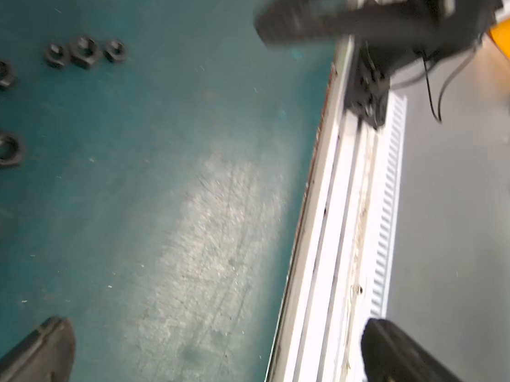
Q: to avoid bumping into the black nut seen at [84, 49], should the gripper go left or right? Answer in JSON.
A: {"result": "right"}
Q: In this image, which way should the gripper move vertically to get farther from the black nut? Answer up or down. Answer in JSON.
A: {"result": "down"}
